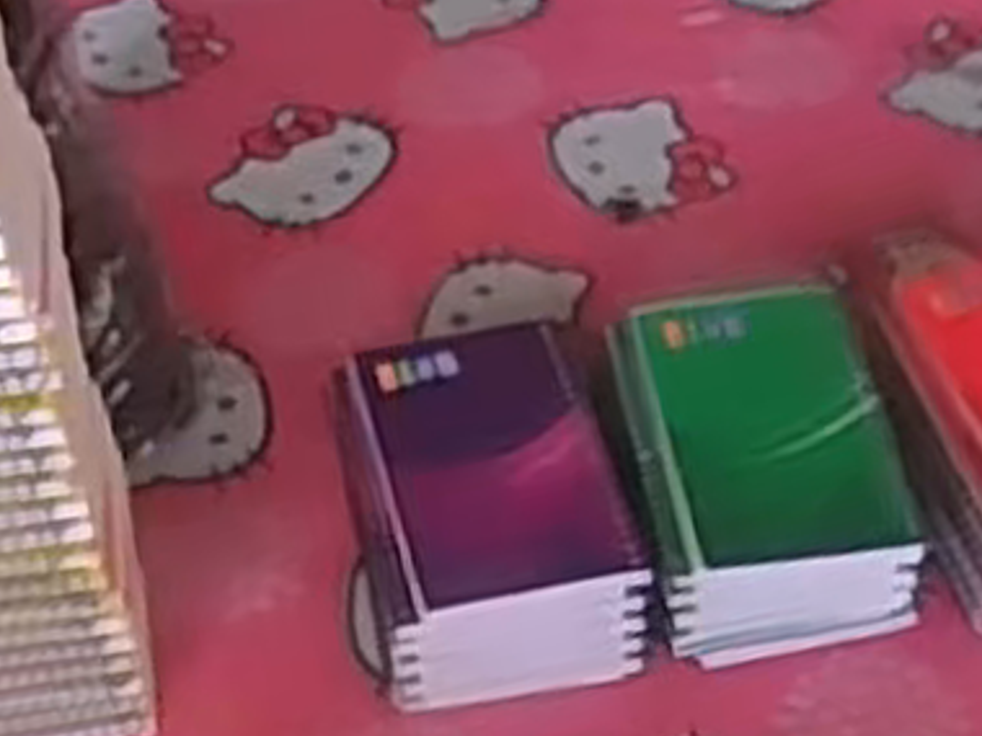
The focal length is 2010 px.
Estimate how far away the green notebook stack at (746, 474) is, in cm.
74.5
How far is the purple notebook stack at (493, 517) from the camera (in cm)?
74.0
